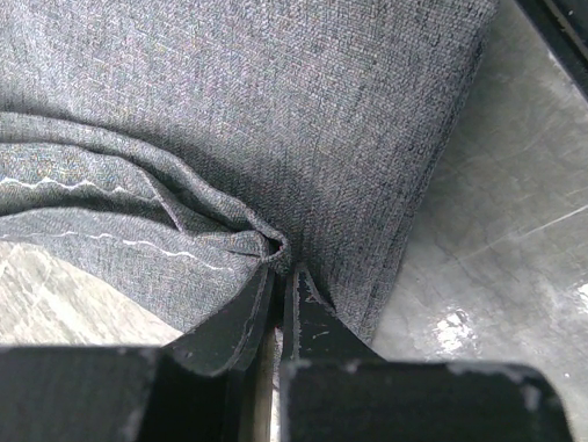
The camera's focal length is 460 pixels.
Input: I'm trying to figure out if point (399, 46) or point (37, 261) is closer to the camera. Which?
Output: The closer one is point (399, 46).
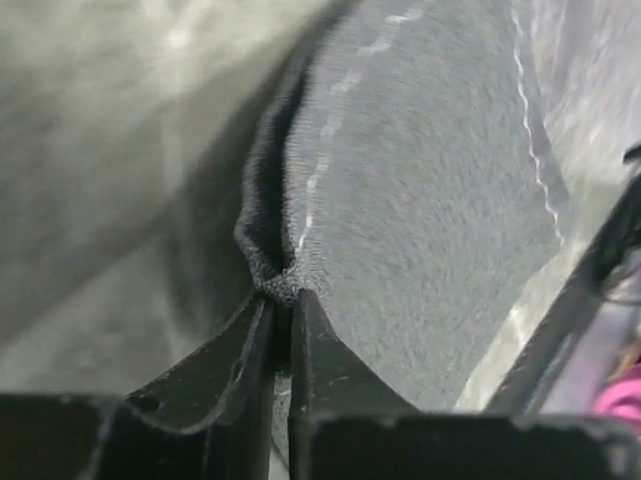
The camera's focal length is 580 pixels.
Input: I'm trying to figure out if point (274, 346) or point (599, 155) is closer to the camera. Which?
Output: The closer one is point (274, 346).
